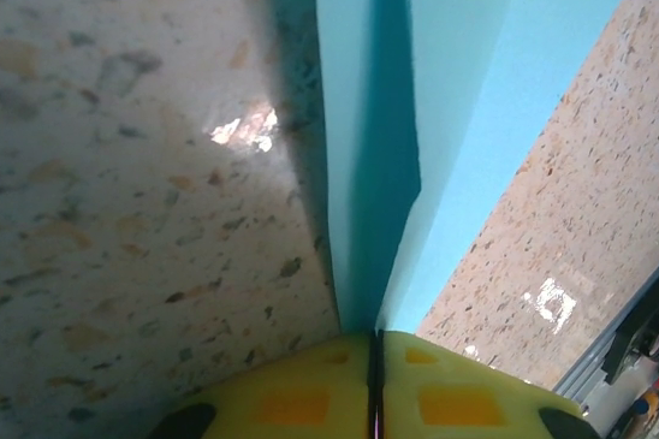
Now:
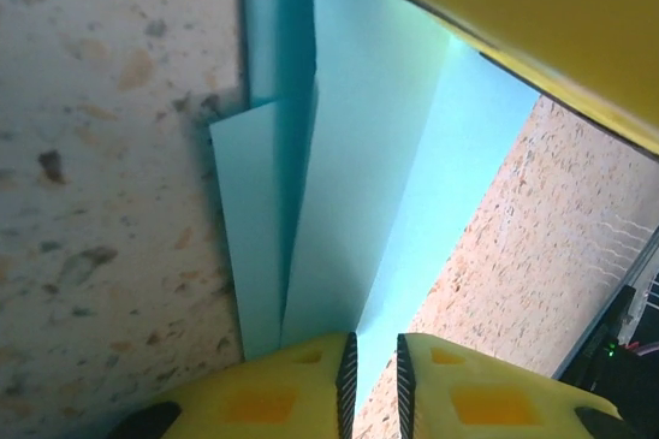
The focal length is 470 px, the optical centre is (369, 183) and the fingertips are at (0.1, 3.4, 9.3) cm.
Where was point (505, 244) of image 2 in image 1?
[605, 126]
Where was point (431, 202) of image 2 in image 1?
[524, 57]
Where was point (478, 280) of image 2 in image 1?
[572, 165]
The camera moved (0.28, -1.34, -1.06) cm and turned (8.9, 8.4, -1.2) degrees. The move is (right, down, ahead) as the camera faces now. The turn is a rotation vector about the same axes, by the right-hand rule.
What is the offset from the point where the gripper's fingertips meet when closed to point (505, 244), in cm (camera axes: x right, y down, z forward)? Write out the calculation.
In image 1: (605, 126)
Lens distortion: small
Without the rotation = (605, 126) rotated by (-8.9, -8.4, 1.2) degrees = (523, 205)
Parallax in y = 205 - 244 = -39 px
Pixels from centre = 205 - 183 = 22 px
Depth = (focal length × move down - pixels from centre × move ahead) / parallax = (470 × (-1.34) - 22 × (-1.06)) / (-39) = (-629.8 - (-23.32)) / (-39) = -606.48 / (-39) = 15.6 cm
Right of the camera = (x - centre x) × depth / focal length = (505 - 369) × 15.6 / 470 = 4.5 cm
Down from the camera = (y - centre y) × depth / focal length = (244 - 183) × 15.6 / 470 = 2.0 cm
From the fingertips = (right, down, depth) - fingertips = (4.5, 2.0, 15.6) - (0.1, 3.4, 9.3) = (4.4, -1.4, 6.3) cm
Would the fingertips close on that exact spot? no
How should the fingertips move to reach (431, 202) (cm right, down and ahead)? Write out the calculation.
In image 1: (524, 57)
Lens distortion: small
Without the rotation = (524, 57) rotated by (-8.9, -8.4, 1.2) degrees = (449, 138)
Parallax in y = 138 - 202 = -64 px
Pixels from centre = 138 - 183 = -45 px
Depth = (focal length × move down - pixels from centre × move ahead) / parallax = (470 × (-1.34) - (-45) × (-1.06)) / (-64) = (-629.8 - 47.7) / (-64) = -677.5 / (-64) = 10.6 cm
Right of the camera = (x - centre x) × depth / focal length = (431 - 369) × 10.6 / 470 = 1.4 cm
Down from the camera = (y - centre y) × depth / focal length = (202 - 183) × 10.6 / 470 = 0.4 cm
From the fingertips = (right, down, depth) - fingertips = (1.4, 0.4, 10.6) - (0.1, 3.4, 9.3) = (1.3, -3.0, 1.3) cm
Would the fingertips close on that exact spot? no
